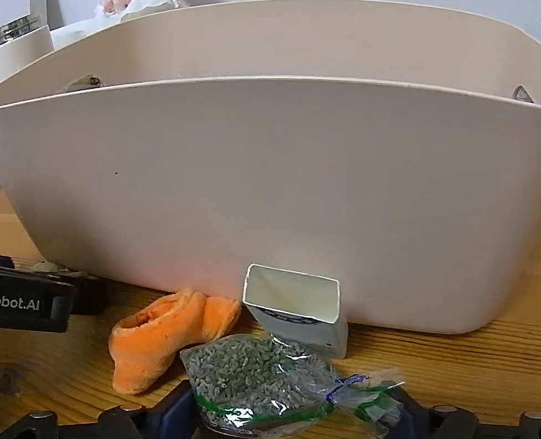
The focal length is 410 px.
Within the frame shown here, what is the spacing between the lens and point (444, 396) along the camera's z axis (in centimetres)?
15.0

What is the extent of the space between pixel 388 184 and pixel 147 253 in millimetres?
111

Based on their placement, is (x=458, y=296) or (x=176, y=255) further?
(x=176, y=255)

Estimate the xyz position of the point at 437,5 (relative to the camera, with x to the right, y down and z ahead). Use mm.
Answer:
(223, -311, 491)

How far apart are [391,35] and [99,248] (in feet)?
0.77

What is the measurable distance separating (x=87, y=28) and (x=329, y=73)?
1.066 feet

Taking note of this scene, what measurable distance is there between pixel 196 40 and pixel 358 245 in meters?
0.25

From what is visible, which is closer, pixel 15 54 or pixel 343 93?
pixel 343 93

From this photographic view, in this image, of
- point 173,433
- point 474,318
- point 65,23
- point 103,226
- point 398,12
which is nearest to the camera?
point 173,433

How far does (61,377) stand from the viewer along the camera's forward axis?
17.5 centimetres

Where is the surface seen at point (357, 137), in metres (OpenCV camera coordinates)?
(0.024, -0.023, 0.113)

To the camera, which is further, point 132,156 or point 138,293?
point 138,293

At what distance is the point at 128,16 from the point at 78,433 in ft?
1.66

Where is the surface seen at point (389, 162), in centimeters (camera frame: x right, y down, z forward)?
(3.4, -1.7, 11.6)

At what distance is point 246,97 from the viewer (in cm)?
11.4

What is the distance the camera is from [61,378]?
17.5 cm

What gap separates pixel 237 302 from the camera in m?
0.18

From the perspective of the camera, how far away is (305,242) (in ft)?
0.48

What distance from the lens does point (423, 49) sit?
0.862ft

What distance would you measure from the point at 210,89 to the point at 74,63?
213mm

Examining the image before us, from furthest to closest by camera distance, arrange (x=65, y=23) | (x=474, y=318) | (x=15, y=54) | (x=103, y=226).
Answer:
(x=65, y=23) → (x=15, y=54) → (x=103, y=226) → (x=474, y=318)

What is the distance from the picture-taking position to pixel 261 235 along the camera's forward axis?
0.15m

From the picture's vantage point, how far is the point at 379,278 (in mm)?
150
